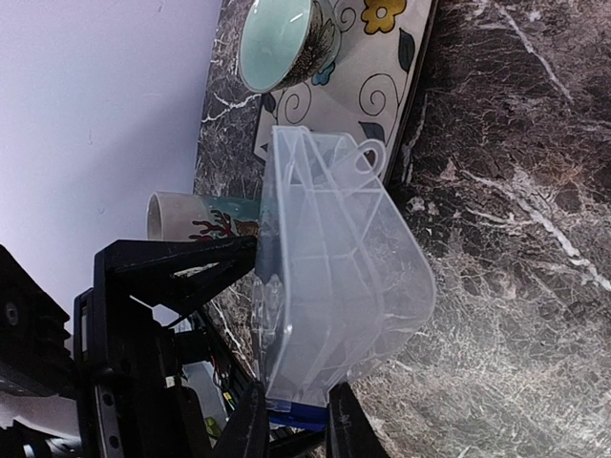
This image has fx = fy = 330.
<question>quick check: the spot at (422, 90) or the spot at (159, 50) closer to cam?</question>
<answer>The spot at (422, 90).</answer>
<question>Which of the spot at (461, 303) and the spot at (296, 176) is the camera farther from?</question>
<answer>The spot at (461, 303).</answer>
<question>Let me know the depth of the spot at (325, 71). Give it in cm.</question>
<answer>28.9 centimetres.</answer>
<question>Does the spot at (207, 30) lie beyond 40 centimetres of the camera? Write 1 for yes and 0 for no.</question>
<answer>1</answer>
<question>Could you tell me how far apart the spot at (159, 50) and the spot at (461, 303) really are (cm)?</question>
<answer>64.7 centimetres.</answer>
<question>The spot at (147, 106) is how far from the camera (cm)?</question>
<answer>56.4 centimetres.</answer>
